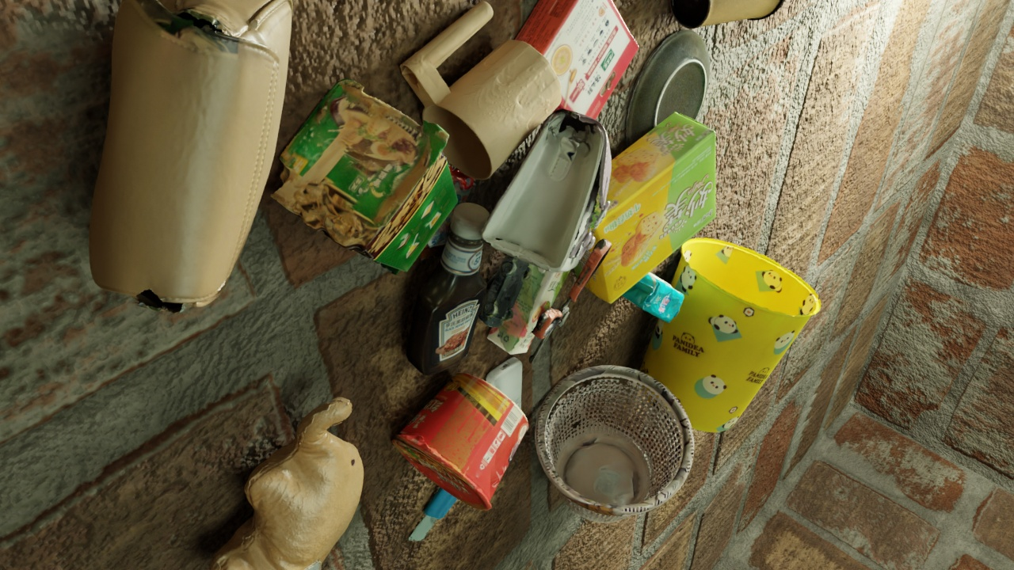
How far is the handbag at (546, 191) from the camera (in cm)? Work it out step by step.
Edges: (598, 121), (517, 258)
Real size across the line of sight ~ 16.0 cm
Apparent size = sqrt((598 - 517)**2 + (258 - 121)**2) = 159 px
Focal length ~ 730 px
Distance from the camera = focal length * real size / apparent size = 730 * 16.0 / 159 = 73.5 cm
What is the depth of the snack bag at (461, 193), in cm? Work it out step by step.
Edges: (454, 167), (431, 248)
Real size across the line of sight ~ 8.3 cm
Apparent size = sqrt((454 - 431)**2 + (248 - 167)**2) = 84 px
Distance from the camera = focal length * real size / apparent size = 730 * 8.3 / 84 = 72.1 cm
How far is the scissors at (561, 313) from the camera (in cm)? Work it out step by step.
Edges: (607, 240), (531, 362)
Real size across the line of sight ~ 17.4 cm
Apparent size = sqrt((607 - 531)**2 + (362 - 240)**2) = 144 px
Distance from the camera = focal length * real size / apparent size = 730 * 17.4 / 144 = 88.2 cm
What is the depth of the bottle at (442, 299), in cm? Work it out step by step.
Edges: (475, 203), (428, 375)
Real size across the line of sight ~ 18.2 cm
Apparent size = sqrt((475 - 428)**2 + (375 - 203)**2) = 178 px
Distance from the camera = focal length * real size / apparent size = 730 * 18.2 / 178 = 74.6 cm
